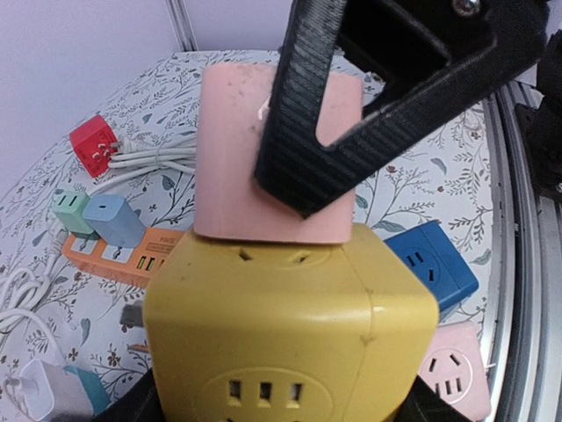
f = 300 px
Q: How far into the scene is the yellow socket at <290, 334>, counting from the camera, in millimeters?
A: 48 mm.
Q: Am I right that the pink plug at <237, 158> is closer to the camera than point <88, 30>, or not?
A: Yes.
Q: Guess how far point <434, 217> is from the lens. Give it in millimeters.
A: 256 mm.
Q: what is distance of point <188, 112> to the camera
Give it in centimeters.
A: 43.9 cm.
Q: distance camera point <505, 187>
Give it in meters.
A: 0.269 m.
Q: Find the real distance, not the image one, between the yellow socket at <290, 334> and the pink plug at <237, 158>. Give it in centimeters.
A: 3.9 cm.
